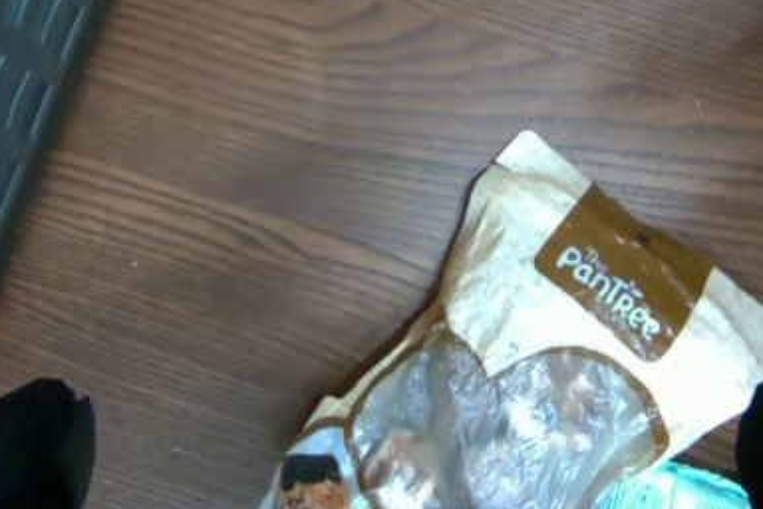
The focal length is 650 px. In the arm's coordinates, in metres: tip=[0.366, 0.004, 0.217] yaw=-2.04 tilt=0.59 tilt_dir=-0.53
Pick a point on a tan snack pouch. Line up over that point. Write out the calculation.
Tan snack pouch: at (591, 350)
Spot straight below the gripper: (369, 318)
Error right in the image ≈ 0.098 m
Error up in the image ≈ -0.011 m
Image right, in the arm's axes = (cos(yaw), sin(yaw)) = (cos(-2.04), sin(-2.04)) = (-0.452, -0.892)
Image up, in the arm's axes = (-sin(yaw), cos(yaw)) = (0.892, -0.452)
Move = error right × image right + error up × image up = 0.098 × (-0.452, -0.892) + (-0.011) × (0.892, -0.452) = (-0.054, -0.082) m
Goal = tip + move = (0.366, 0.004) + (-0.054, -0.082) = (0.312, -0.078) m
Length of the move = √((-0.054)² + (-0.082)²) = 0.098 m
Lined up already (within 0.02 m)? 0.098 ≥ 0.02, so no
